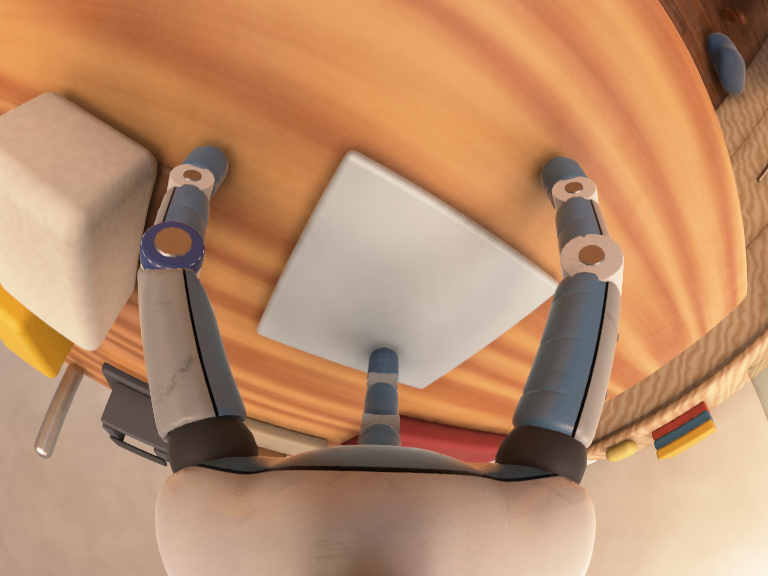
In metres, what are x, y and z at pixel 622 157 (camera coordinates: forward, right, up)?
(0.103, 0.108, 0.059)

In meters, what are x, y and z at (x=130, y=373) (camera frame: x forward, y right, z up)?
(0.267, -0.294, -0.099)

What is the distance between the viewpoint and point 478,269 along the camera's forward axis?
0.467ft

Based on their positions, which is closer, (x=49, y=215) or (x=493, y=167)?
(x=49, y=215)

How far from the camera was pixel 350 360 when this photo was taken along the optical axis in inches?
7.84

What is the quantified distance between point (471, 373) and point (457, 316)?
8.3 centimetres

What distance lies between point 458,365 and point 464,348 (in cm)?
3.5

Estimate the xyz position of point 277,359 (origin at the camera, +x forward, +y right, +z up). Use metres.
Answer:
(0.217, -0.079, -0.053)

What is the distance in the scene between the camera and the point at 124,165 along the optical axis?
3.28 inches

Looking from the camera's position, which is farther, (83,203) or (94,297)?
(94,297)

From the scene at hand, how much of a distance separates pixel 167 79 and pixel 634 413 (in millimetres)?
1161

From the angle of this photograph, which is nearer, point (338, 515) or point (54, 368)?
point (338, 515)

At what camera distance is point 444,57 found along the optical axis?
0.085m

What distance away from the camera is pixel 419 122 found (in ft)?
0.338

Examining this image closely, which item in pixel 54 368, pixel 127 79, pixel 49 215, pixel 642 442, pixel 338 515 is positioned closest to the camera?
pixel 338 515

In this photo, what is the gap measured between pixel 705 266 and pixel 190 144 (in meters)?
0.327

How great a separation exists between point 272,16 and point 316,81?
0.101 ft

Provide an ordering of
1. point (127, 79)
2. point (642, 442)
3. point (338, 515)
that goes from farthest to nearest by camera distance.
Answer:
point (642, 442) > point (127, 79) > point (338, 515)

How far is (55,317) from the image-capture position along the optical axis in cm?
9.3

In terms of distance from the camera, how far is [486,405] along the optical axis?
27.1cm

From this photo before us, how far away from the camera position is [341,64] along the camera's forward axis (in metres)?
0.087

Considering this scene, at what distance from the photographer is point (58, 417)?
217 mm

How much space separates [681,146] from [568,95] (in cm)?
7.6
